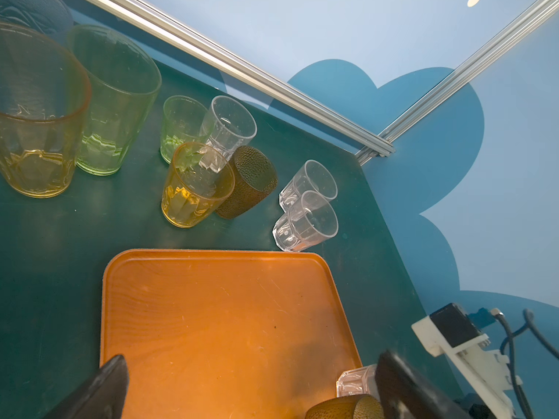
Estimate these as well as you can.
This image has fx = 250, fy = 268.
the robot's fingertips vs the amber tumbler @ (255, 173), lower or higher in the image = lower
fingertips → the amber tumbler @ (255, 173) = 0.276 m
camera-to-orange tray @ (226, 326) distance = 0.322 m
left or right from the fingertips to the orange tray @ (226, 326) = left
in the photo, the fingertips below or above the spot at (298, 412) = above
